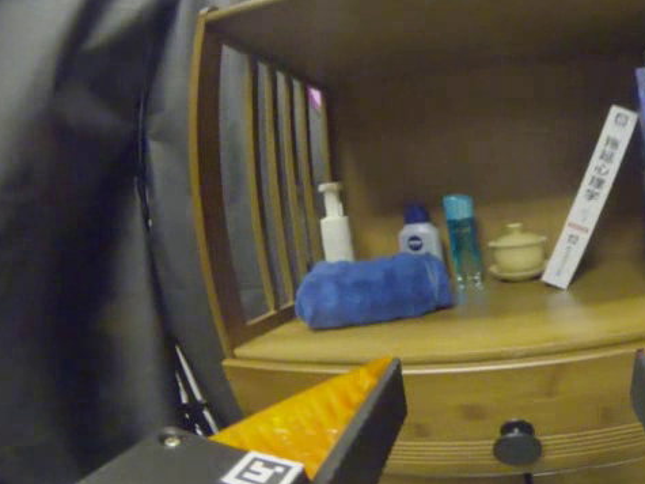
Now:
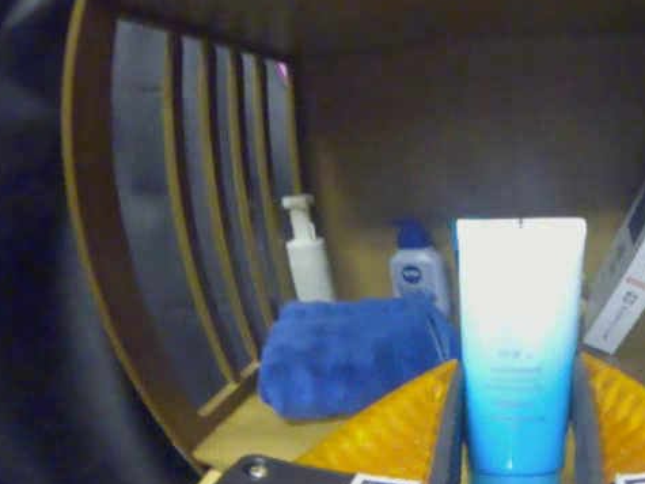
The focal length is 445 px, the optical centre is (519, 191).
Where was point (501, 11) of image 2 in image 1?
[472, 45]
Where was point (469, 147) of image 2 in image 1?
[457, 147]
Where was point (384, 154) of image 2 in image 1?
[394, 155]
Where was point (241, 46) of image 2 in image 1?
[292, 76]
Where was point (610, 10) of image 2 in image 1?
[550, 39]
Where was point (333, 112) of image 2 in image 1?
[355, 125]
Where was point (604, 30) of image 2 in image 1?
[553, 55]
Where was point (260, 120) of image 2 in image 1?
[303, 127]
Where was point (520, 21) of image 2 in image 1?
[487, 52]
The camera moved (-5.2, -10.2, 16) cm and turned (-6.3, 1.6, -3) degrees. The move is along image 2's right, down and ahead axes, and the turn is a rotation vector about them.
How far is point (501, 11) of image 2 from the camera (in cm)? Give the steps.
Same point in image 1: (472, 45)
Lens distortion: too large to triangulate
Estimated depth ≈ 41.8 cm
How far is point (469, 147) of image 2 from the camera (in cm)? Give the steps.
Same point in image 1: (457, 147)
Lens distortion: too large to triangulate
Estimated depth ≈ 52.3 cm
